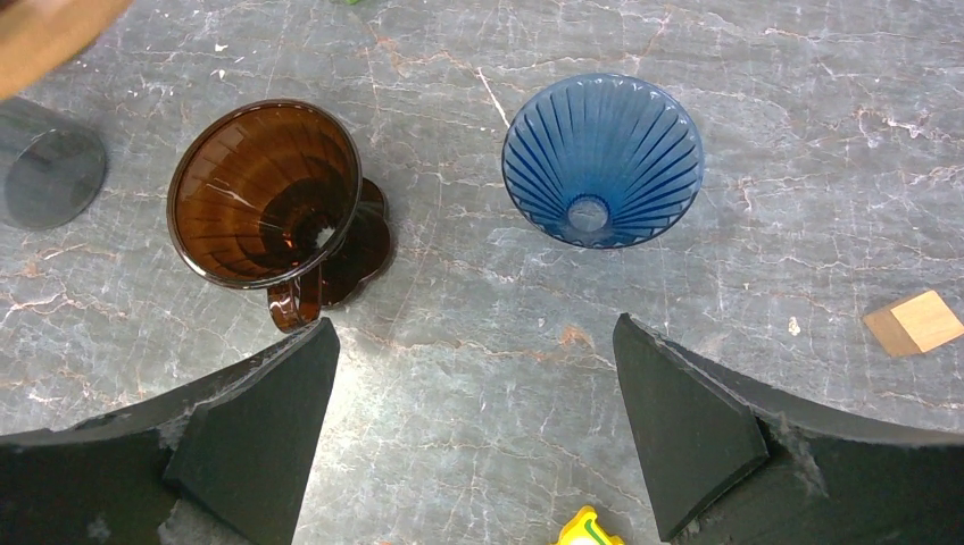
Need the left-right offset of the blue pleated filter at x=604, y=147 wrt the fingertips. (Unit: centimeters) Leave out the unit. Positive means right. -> 7
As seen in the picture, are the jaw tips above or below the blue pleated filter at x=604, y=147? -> below
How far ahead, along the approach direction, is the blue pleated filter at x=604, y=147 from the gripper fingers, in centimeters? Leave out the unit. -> 15
